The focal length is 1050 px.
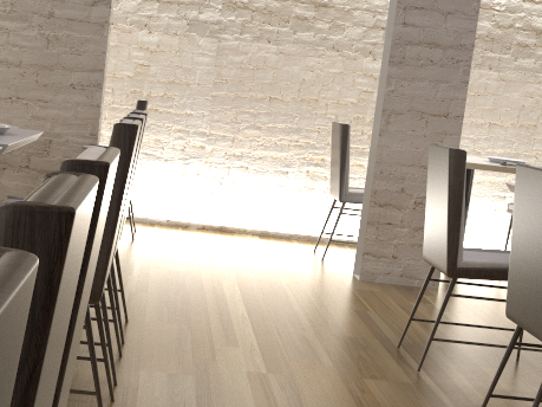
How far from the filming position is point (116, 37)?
24.5 ft

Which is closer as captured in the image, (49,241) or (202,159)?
(49,241)

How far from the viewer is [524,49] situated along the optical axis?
775 centimetres

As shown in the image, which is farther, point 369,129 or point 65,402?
point 369,129

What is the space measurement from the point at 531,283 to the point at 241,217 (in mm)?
4572

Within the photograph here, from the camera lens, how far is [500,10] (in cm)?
770

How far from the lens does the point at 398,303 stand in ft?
18.7

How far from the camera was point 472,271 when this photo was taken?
13.8 feet

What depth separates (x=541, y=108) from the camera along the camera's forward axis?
7809mm

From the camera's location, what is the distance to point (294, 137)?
7659 millimetres

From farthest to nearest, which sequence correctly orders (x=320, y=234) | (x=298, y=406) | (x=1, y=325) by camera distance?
(x=320, y=234)
(x=298, y=406)
(x=1, y=325)

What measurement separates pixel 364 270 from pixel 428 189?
1832 mm

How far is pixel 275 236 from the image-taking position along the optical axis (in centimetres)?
773

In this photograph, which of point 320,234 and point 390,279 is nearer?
point 390,279

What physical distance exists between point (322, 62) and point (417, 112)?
157 cm

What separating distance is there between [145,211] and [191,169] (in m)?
0.45

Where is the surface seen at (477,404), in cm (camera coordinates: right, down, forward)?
(76, 74, 387)

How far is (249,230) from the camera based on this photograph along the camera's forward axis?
303 inches

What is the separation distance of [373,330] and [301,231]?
2861 mm

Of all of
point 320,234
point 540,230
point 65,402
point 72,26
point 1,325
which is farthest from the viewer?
point 320,234

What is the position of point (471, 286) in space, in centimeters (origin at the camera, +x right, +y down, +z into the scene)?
(125, 52, 659)

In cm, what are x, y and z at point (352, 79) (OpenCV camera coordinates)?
(59, -89, 765)

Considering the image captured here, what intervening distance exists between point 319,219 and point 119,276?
11.4 feet
